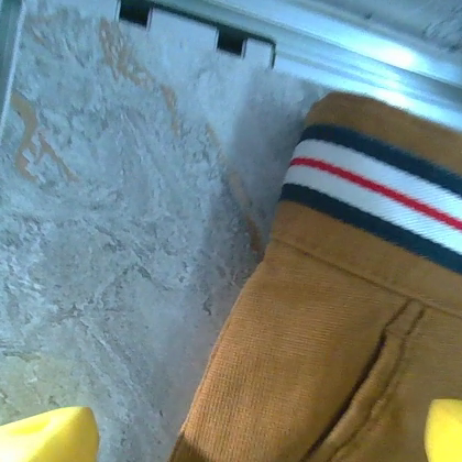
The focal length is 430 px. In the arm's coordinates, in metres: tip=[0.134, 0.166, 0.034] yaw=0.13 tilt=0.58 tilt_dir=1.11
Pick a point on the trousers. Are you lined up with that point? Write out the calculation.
Trousers: at (334, 363)
Where the gripper would land: (248, 418)
Gap right in the image ~ 0.021 m
Gap up in the image ~ 0.011 m
Image right, in the arm's axes = (cos(yaw), sin(yaw)) = (cos(0.13), sin(0.13)) = (0.992, 0.130)
Image up, in the arm's axes = (-sin(yaw), cos(yaw)) = (-0.130, 0.992)
Move = gap right * image right + gap up * image up = 0.021 * (0.992, 0.130) + 0.011 * (-0.130, 0.992) = (0.019, 0.014) m
New position = tip + move = (0.134, 0.166) + (0.019, 0.014) = (0.153, 0.180) m
Length of the move = sqrt(0.019**2 + 0.014**2) = 0.024 m
Lined up (within 0.02 m)? 0.024 >= 0.02, so no
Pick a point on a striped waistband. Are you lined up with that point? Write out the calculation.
Striped waistband: at (422, 215)
Where the gripper would land: (248, 418)
Gap right in the image ~ 0.046 m
Gap up in the image ~ 0.048 m
Image right, in the arm's axes = (cos(yaw), sin(yaw)) = (cos(0.13), sin(0.13)) = (0.992, 0.130)
Image up, in the arm's axes = (-sin(yaw), cos(yaw)) = (-0.130, 0.992)
Move = gap right * image right + gap up * image up = 0.046 * (0.992, 0.130) + 0.048 * (-0.130, 0.992) = (0.039, 0.054) m
New position = tip + move = (0.134, 0.166) + (0.039, 0.054) = (0.173, 0.220) m
Length of the move = sqrt(0.039**2 + 0.054**2) = 0.067 m
Lined up (within 0.02 m)? 0.067 >= 0.02, so no
